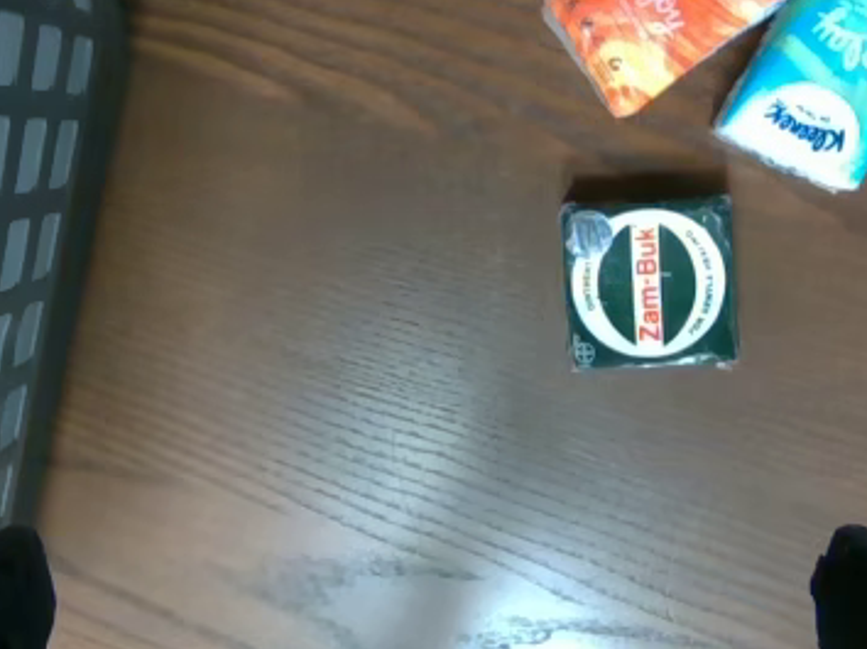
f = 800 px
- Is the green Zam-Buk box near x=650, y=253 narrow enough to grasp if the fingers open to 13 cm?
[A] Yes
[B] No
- [A]
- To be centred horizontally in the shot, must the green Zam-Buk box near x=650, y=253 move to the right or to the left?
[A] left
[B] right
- [A]
